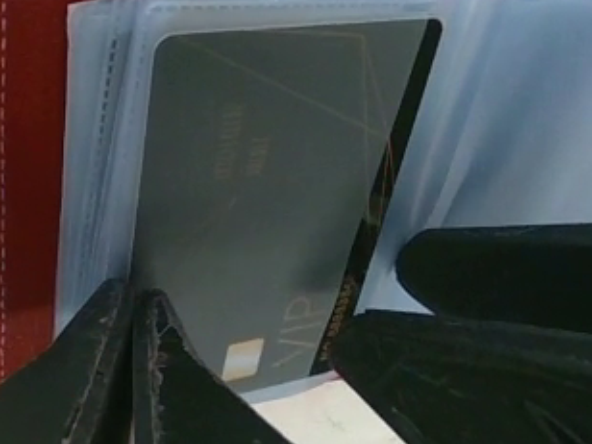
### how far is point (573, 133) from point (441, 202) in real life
around 1.3 inches

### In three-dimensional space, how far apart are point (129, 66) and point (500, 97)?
around 3.3 inches

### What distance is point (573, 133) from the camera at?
around 7.5 inches

